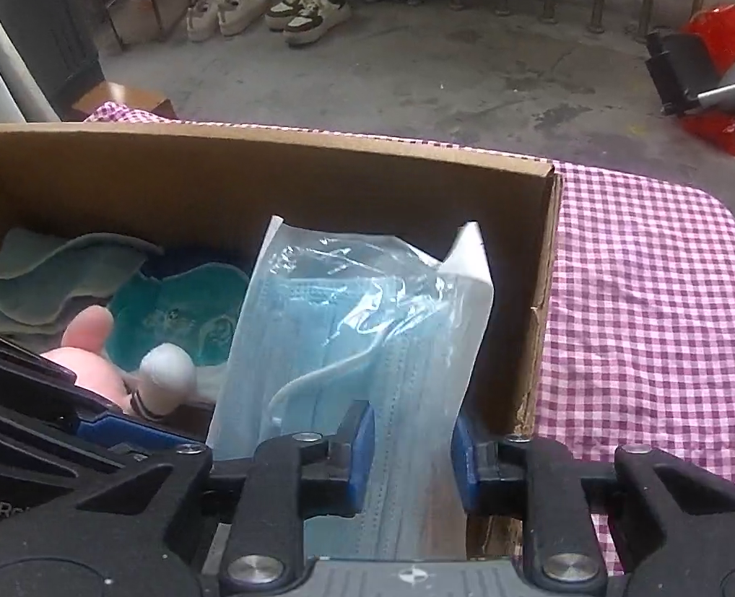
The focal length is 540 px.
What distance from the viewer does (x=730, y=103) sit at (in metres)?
0.640

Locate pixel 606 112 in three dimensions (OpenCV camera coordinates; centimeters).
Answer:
(52.8, -41.6, 107.8)

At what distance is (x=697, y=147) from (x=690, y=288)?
93.2 centimetres

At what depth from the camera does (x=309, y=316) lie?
0.173 meters

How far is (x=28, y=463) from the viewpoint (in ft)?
0.374

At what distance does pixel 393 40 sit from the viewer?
1342 millimetres

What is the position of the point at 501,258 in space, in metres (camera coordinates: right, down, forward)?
(0.054, -0.016, 0.216)

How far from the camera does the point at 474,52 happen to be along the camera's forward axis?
4.161 feet

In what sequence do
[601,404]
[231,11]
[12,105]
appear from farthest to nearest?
[231,11] → [12,105] → [601,404]

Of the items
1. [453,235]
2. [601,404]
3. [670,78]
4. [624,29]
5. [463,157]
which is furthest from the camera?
[624,29]

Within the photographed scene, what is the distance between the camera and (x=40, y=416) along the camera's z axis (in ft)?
0.547

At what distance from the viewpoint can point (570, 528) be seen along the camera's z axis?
0.072 m

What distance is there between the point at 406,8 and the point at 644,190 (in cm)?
137.5

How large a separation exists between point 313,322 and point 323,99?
1.138 metres

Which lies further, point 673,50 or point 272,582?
point 673,50

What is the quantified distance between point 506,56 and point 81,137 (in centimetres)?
122.7

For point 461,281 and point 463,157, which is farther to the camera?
point 463,157

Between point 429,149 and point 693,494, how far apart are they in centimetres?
15.6

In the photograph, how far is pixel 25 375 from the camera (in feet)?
0.539

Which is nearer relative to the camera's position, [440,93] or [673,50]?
[673,50]

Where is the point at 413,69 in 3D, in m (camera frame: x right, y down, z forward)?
(0.105, -0.559, 1.241)

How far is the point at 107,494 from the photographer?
8.2 cm

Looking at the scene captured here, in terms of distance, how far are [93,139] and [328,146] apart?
0.454 ft
